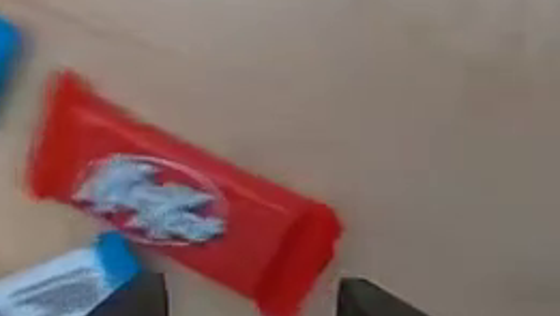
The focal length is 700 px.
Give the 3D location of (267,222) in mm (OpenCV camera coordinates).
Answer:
(-4, 17, 180)

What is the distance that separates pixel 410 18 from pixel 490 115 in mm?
30

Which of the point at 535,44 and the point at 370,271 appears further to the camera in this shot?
the point at 370,271

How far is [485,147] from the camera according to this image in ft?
0.58

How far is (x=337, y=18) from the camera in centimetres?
17.3

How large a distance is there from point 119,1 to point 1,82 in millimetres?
41

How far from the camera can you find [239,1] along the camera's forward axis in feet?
0.57

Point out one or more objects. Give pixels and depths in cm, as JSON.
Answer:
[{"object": "red wrapped mini bar", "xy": [179, 200], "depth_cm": 18.3}]

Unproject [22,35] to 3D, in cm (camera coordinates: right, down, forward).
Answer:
(-7.1, -3.4, 18.4)

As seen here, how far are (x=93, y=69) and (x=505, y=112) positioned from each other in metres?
0.10

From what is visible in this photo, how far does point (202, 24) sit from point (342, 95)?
0.130 feet

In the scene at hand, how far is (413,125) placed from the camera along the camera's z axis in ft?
0.58

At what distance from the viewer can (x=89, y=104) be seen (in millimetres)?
184

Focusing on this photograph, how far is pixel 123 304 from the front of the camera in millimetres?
88

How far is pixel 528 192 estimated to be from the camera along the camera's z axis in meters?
0.18

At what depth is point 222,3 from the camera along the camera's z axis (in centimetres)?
17.6
